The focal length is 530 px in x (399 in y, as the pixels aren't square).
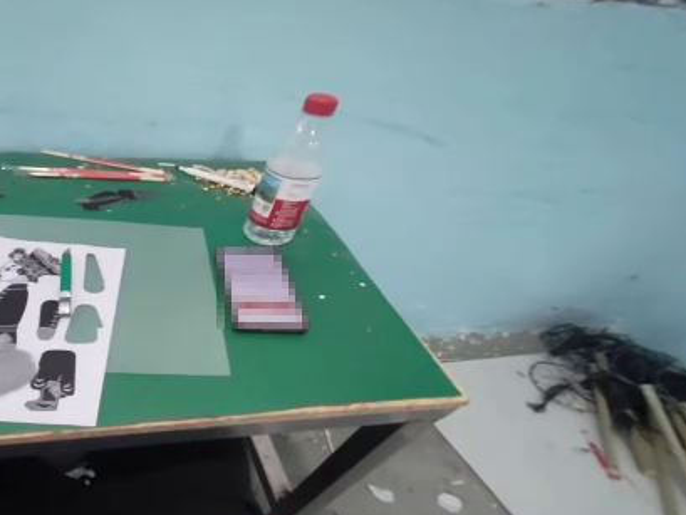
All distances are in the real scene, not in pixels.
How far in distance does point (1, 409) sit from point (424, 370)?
385 mm

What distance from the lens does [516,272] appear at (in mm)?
1565

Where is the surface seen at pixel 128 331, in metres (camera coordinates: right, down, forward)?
(-0.197, 0.090, 0.456)

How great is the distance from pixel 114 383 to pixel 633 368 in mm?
1725

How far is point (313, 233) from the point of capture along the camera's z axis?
0.718 m

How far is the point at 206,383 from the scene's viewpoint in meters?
0.436

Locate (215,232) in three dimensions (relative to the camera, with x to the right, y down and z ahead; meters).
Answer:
(-0.160, -0.044, 0.662)

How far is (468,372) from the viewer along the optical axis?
1696mm

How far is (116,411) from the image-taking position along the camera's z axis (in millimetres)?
375

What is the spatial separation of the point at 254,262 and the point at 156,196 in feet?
0.682

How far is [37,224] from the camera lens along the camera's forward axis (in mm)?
564

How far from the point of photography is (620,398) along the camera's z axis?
1.701 m

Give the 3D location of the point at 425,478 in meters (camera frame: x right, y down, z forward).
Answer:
(0.181, 0.665, 1.253)

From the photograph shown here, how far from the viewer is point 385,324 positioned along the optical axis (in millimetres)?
585

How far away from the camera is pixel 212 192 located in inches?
29.80

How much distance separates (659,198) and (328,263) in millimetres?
1003
